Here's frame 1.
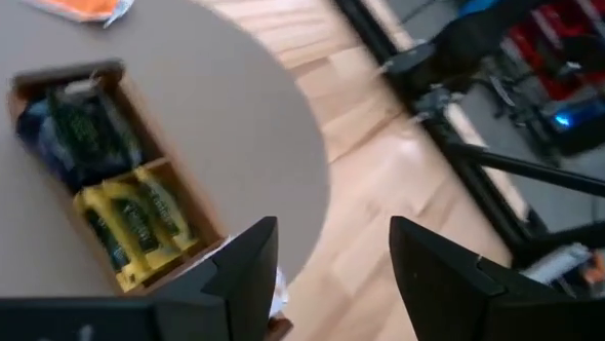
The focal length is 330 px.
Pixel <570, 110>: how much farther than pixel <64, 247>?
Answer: roughly 122.8 inches
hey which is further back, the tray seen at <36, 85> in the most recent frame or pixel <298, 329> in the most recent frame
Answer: pixel <298, 329> in the most recent frame
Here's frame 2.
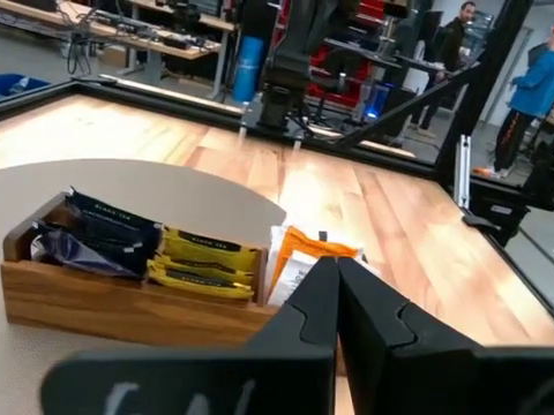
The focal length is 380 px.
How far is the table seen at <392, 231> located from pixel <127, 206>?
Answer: roughly 13.3 inches
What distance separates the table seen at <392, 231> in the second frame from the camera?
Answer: roughly 20.0 inches
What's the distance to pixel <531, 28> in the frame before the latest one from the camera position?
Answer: roughly 133.1 inches
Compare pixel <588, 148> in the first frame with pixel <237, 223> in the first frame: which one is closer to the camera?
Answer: pixel <237, 223> in the first frame
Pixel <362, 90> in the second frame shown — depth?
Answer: roughly 164.2 inches
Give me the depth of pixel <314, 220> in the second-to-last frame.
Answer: roughly 14.9 inches
